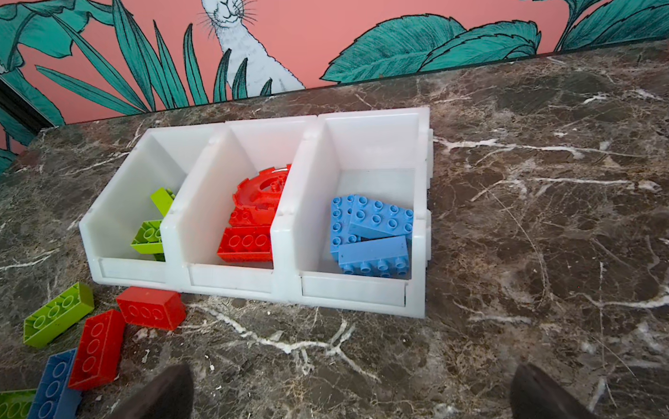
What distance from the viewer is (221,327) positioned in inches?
13.01

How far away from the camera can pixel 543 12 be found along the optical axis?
0.418 m

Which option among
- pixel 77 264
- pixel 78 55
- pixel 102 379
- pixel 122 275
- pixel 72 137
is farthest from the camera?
pixel 72 137

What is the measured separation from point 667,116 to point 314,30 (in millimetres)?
454

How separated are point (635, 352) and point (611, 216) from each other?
113 millimetres

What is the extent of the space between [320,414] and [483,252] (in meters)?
0.194

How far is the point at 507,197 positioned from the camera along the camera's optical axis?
1.052ft

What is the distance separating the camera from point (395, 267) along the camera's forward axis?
290 millimetres

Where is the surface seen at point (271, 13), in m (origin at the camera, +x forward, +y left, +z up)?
(0.482, 0.095, 0.280)

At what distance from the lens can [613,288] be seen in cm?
25.2

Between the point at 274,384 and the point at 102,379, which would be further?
the point at 102,379

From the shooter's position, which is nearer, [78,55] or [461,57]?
[461,57]

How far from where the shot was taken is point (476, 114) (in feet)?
1.296

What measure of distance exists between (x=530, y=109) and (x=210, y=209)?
392mm

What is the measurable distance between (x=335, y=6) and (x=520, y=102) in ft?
0.942

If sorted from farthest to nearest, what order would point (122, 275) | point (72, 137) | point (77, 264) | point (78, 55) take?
point (72, 137) > point (78, 55) > point (77, 264) > point (122, 275)

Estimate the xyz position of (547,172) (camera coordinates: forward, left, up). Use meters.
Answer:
(0.324, -0.224, 0.036)

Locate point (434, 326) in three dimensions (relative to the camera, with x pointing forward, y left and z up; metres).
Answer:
(0.275, -0.087, -0.094)

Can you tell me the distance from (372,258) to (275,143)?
183mm

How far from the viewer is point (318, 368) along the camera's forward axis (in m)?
0.283

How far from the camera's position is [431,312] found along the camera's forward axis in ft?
0.924

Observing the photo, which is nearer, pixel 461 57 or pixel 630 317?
pixel 630 317

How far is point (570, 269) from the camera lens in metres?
0.268
